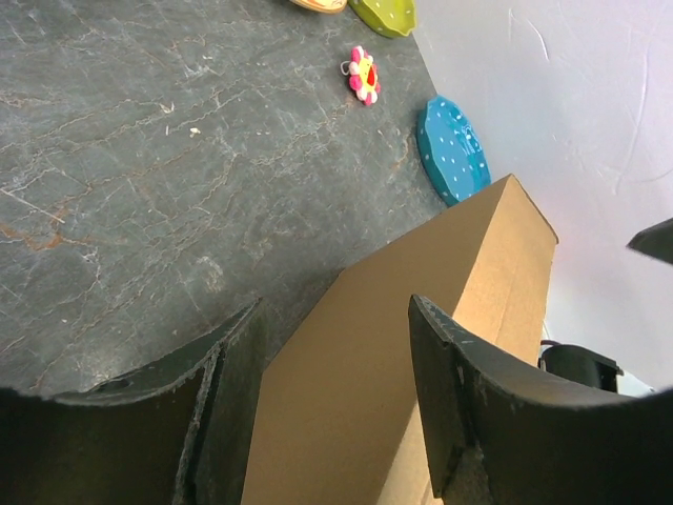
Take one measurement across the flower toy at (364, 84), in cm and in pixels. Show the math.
Physical size ≈ 6.8 cm
Edges: (357, 46), (368, 105)
Size in the image = √((368 - 357)² + (105 - 46)²) = 60 px
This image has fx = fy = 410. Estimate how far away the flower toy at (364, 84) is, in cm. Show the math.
Depth = focal length · physical size / size in the image = 410 · 6.8 / 60 = 46.5 cm
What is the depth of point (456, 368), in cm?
8.7
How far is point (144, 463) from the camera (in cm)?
6.0
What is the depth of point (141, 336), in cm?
25.2
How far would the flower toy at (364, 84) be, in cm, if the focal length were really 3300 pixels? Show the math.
Depth = focal length · physical size / size in the image = 3300 · 6.8 / 60 = 374.0 cm
